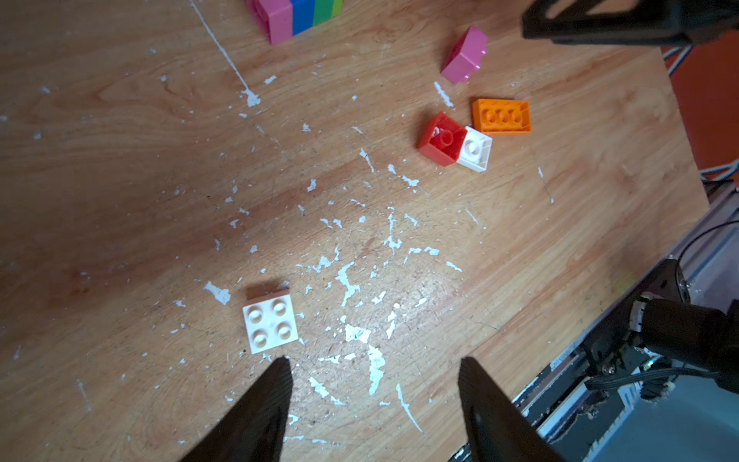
How far forward, along the gripper's axis, is the white brick from the tips of the jaws, in mm? Digits only.

68

Is the white brick to the gripper's left or to its right?

left

